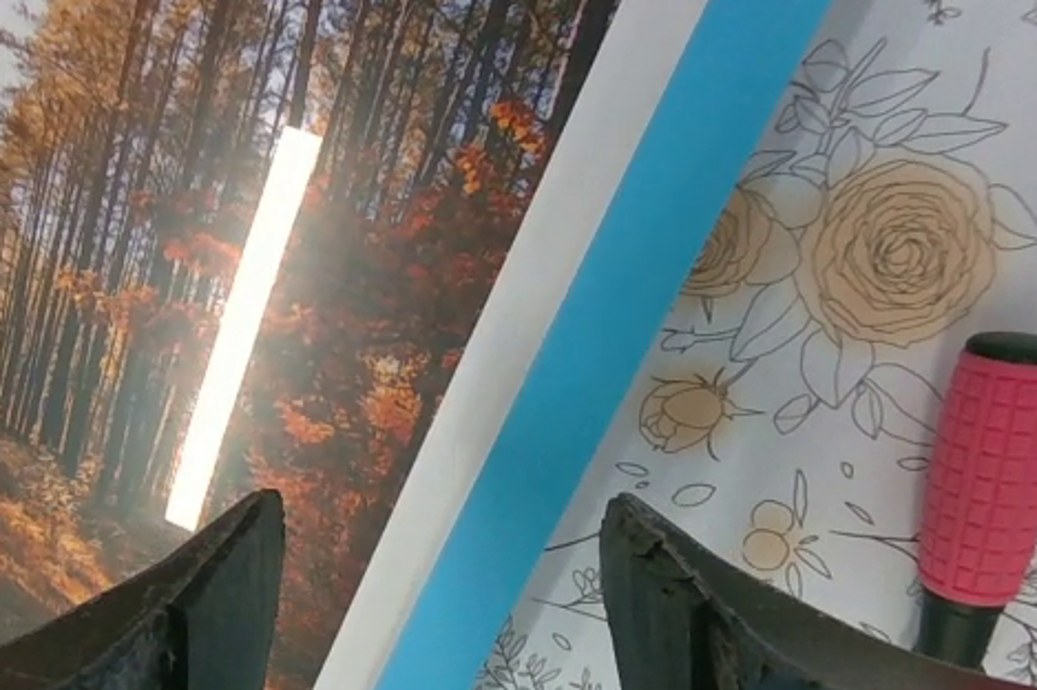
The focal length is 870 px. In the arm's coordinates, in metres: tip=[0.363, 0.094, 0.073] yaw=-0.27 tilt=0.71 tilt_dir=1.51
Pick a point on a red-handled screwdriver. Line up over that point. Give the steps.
Red-handled screwdriver: pixel (1009, 396)
Spot straight below the gripper: (482, 436)
Error right in the image ≈ 0.105 m
Error up in the image ≈ 0.017 m
Image right, in the arm's axes = (cos(yaw), sin(yaw)) = (cos(-0.27), sin(-0.27)) = (0.964, -0.267)
Image up, in the arm's axes = (-sin(yaw), cos(yaw)) = (0.267, 0.964)
Move = error right × image right + error up × image up = 0.105 × (0.964, -0.267) + 0.017 × (0.267, 0.964) = (0.106, -0.012) m
Goal = tip + move = (0.363, 0.094) + (0.106, -0.012) = (0.469, 0.082) m
Distance to move = √(0.106² + (-0.012)²) = 0.107 m
Lined up before moving (within 0.02 m)? 0.107 ≥ 0.02, so no
